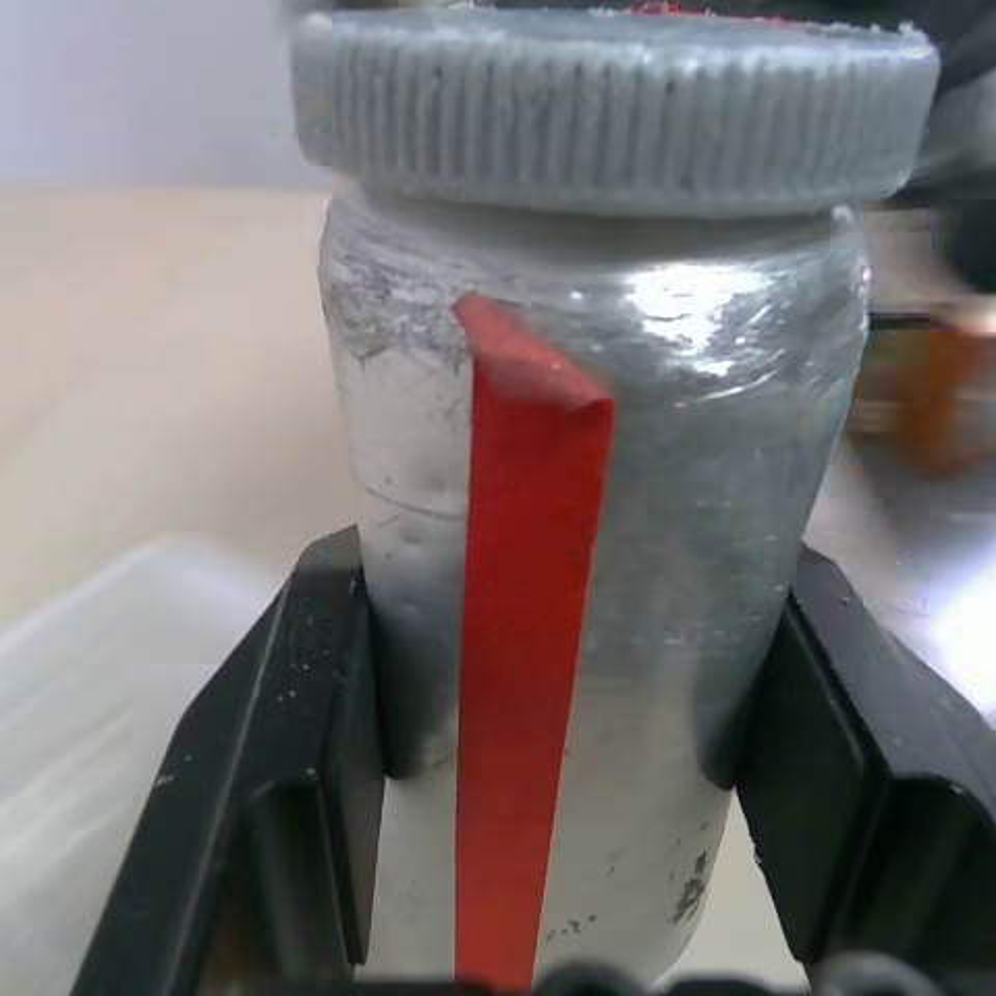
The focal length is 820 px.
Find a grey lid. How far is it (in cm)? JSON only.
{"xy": [476, 133], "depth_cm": 5.3}
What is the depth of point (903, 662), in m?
0.07
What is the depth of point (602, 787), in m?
0.07
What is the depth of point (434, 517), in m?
0.06
